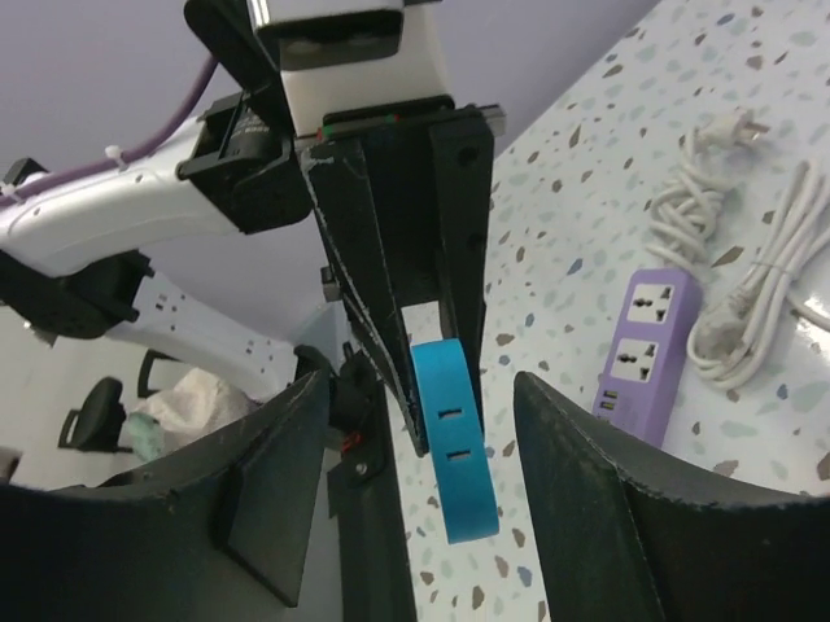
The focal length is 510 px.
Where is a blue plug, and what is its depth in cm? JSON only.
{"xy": [457, 449], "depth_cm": 15.1}
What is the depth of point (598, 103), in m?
0.61
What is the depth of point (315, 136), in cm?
18.6
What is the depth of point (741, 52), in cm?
48.6
